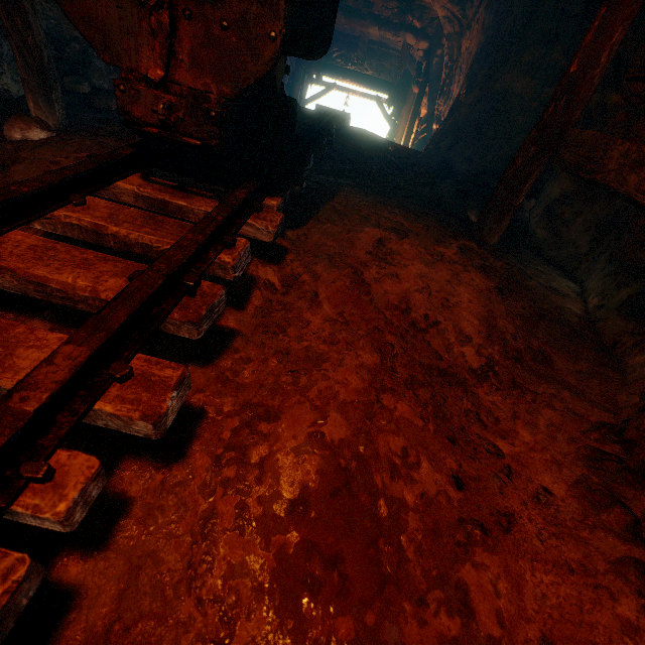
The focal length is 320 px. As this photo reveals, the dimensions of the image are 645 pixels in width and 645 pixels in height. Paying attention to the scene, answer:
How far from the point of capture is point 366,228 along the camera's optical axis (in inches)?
97.8

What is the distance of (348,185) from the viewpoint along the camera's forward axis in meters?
3.56

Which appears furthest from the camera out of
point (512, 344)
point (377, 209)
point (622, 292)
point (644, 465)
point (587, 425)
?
point (377, 209)

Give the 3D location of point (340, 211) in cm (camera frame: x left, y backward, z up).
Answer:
(-15, -269, 93)

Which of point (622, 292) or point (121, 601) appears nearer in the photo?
point (121, 601)

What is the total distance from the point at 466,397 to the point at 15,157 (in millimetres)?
3208

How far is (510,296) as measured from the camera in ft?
7.31

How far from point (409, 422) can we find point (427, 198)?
340 centimetres

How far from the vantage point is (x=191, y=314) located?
1107mm

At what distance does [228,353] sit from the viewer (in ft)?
4.58

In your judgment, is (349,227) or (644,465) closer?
(644,465)

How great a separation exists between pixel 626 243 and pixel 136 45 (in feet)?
10.5

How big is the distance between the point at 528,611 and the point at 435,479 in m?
0.37

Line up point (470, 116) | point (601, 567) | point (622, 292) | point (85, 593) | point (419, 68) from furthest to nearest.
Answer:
point (419, 68), point (470, 116), point (622, 292), point (601, 567), point (85, 593)

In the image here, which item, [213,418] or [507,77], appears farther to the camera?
[507,77]

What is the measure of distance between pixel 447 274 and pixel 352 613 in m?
1.94

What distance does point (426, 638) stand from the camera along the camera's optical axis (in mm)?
788

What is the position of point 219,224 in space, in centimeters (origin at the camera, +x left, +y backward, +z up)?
(46, -144, 44)

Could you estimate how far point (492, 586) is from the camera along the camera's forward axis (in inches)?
34.1

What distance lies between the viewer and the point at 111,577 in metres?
0.75

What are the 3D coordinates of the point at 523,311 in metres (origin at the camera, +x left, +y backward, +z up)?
(-1.35, -2.16, 0.07)

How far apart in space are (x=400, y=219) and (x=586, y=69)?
148 cm

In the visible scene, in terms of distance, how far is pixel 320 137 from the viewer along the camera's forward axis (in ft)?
12.2
